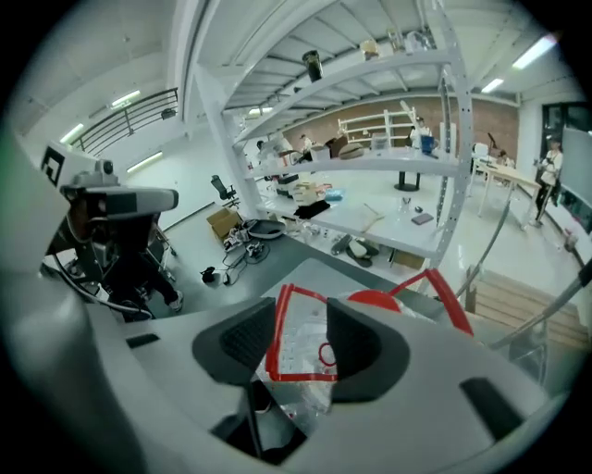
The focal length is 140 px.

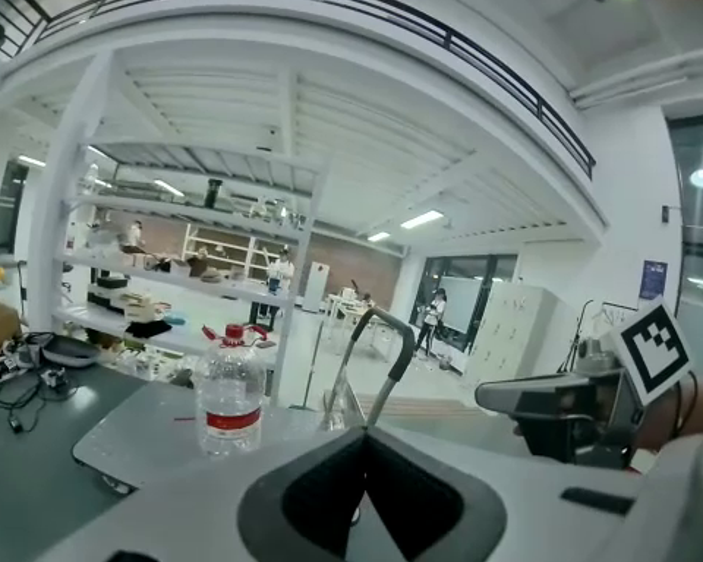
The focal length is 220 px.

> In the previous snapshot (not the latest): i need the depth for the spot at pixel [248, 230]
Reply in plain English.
Estimated at 1.60 m.
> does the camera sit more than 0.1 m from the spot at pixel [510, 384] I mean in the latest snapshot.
yep
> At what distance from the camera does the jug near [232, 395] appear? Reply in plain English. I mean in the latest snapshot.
Approximately 0.58 m.
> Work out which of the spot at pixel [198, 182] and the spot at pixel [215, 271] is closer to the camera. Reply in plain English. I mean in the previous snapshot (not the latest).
That would be the spot at pixel [215, 271].
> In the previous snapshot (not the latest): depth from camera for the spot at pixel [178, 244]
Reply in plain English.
About 2.42 m.
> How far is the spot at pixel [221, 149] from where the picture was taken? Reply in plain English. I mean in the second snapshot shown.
The spot at pixel [221, 149] sits about 1.18 m away.
